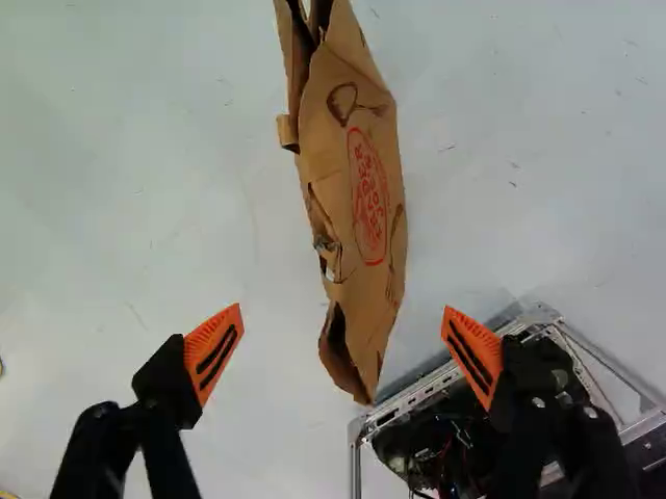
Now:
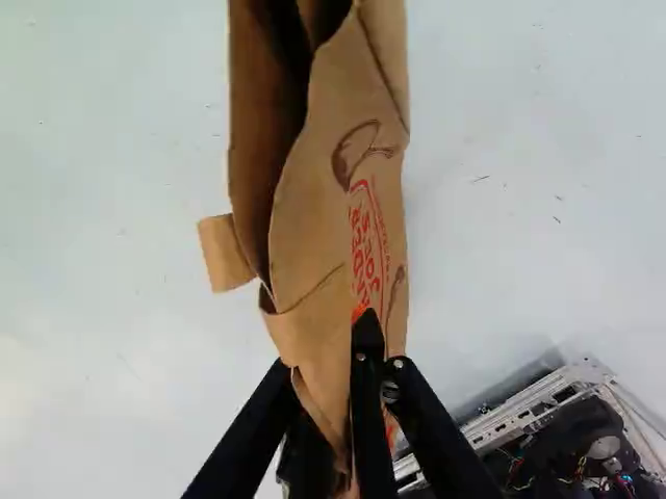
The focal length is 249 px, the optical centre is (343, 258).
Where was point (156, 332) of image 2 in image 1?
[165, 283]
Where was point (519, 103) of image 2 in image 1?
[481, 82]
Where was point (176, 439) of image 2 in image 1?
hidden
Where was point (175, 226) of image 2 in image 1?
[186, 184]
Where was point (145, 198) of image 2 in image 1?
[160, 158]
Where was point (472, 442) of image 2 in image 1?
[442, 382]
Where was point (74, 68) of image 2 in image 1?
[103, 42]
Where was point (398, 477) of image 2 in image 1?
[378, 417]
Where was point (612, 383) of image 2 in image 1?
[560, 322]
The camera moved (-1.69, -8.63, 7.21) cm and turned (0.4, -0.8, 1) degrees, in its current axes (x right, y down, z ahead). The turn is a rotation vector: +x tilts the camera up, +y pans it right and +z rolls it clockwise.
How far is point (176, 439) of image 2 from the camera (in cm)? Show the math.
In image 1: hidden, so can't triangulate
Depth by eye ≈ 62.9 cm
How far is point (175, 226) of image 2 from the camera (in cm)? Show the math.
In image 1: (186, 184)
Lens distortion: small
Without the rotation = (186, 184) rotated by (-0.4, 0.8, -1) degrees = (190, 189)
Parallax in y = 189 − 226 = -37 px
Pixels from centre = 189 − 258 = -69 px
Depth = (focal length × move down − pixels from centre × move ahead) / parallax = (249 × (-8.63) − (-69) × 7.21) / (-37) = (-2148.87 − (-497.49)) / (-37) = -1651.38 / (-37) = 44.6 cm
